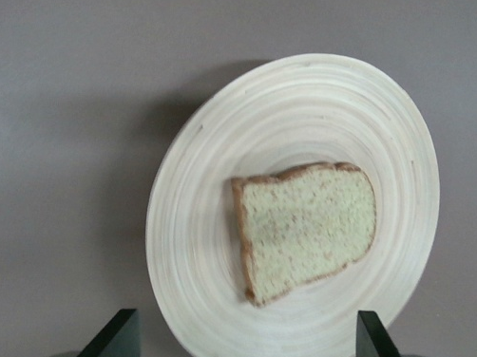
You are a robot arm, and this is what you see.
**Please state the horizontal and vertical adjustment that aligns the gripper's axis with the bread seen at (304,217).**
4.1cm right / 2.4cm up

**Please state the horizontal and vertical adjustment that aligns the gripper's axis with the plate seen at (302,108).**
3.8cm right / 12.2cm up

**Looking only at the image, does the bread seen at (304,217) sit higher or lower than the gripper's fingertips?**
higher

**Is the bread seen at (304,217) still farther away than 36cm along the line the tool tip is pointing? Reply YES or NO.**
NO

